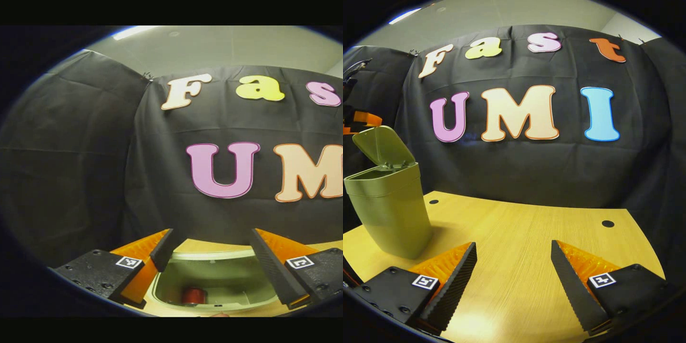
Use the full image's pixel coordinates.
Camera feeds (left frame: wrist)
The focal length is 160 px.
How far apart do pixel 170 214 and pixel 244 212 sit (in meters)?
0.412

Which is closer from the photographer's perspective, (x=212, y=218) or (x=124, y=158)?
(x=212, y=218)

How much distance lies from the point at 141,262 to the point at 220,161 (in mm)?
593

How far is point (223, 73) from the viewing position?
66.0cm

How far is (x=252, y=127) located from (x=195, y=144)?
0.269m

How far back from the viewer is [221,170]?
2.020ft

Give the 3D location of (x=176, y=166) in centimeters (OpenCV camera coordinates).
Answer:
(2.6, -3.0, 74.3)

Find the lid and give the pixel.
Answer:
[211,256]

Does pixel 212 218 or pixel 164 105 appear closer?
pixel 212 218

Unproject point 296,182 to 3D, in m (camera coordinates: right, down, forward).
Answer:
(0.477, 0.051, 0.431)

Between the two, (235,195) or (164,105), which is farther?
(164,105)

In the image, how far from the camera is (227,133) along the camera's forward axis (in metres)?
0.596

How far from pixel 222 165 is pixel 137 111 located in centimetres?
66.3

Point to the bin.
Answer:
[220, 282]

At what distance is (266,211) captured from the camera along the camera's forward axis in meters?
0.518

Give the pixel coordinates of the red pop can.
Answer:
[193,295]

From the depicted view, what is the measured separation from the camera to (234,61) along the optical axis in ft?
2.318

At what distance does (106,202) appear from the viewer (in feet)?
2.305

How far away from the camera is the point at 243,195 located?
56.9 cm

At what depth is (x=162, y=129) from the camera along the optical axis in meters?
0.788
